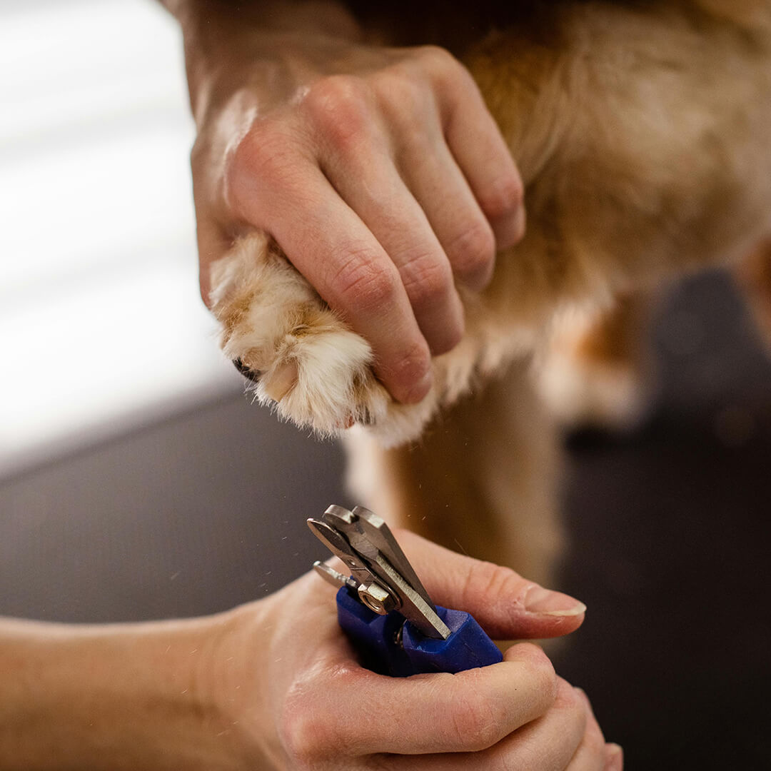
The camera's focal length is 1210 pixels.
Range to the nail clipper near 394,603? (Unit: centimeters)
The camera is 35.4 centimetres from the nail clipper near 394,603.

